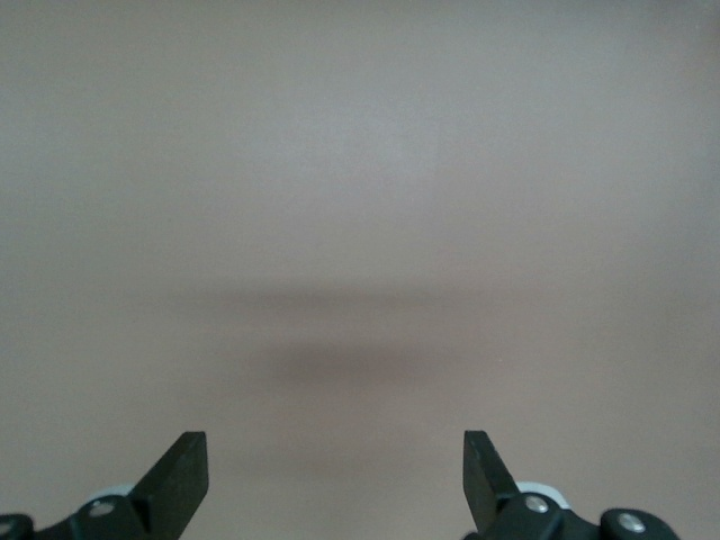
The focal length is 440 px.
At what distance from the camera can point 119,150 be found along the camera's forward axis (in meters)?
0.512

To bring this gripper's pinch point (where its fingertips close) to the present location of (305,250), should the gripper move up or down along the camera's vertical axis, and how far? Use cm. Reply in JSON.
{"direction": "up", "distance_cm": 9.2}

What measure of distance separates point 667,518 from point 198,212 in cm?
75.5

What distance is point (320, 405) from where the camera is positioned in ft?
1.856

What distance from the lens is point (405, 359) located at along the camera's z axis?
22.07 inches

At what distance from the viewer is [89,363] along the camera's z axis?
548mm

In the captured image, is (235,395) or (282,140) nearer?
(282,140)

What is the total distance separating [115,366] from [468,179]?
501 millimetres

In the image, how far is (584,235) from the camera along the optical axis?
546mm

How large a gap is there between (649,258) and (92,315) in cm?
70.7

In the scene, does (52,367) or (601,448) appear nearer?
(52,367)

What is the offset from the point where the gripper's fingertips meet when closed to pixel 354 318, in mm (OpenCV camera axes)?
(0, -7, 387)

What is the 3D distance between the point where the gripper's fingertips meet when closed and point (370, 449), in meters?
0.446

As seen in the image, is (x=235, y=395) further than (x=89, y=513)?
Yes

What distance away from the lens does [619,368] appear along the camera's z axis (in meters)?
0.573

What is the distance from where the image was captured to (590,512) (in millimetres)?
599

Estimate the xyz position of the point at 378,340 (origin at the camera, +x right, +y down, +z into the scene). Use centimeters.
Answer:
(1.9, 8.3, 55.6)

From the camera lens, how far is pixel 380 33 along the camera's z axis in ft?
1.653

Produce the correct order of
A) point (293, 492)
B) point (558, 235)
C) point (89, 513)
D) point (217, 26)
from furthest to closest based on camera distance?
point (293, 492)
point (558, 235)
point (217, 26)
point (89, 513)

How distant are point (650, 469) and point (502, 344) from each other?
0.925 feet

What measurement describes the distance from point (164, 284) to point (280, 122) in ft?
0.798

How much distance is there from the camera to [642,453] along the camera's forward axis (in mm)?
591

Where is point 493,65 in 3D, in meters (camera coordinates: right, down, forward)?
(0.154, -0.248, 0.513)

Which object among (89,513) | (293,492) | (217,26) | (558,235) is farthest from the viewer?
(293,492)

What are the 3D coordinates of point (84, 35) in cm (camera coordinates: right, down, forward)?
(-31.8, -27.3, 49.4)

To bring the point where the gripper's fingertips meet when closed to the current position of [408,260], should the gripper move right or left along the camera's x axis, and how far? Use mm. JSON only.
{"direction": "right", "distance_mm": 67}

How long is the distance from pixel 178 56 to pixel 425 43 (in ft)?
0.944
